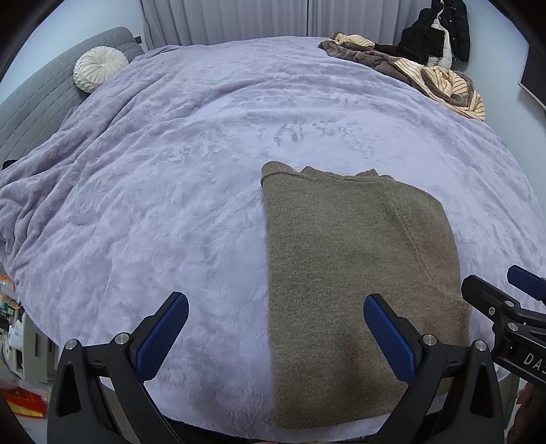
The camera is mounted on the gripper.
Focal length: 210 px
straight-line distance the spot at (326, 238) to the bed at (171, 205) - 229 mm
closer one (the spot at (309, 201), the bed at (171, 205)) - the spot at (309, 201)
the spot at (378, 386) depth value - 119 mm
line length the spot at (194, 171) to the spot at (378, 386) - 371 mm
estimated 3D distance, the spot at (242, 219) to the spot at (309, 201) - 93 mm
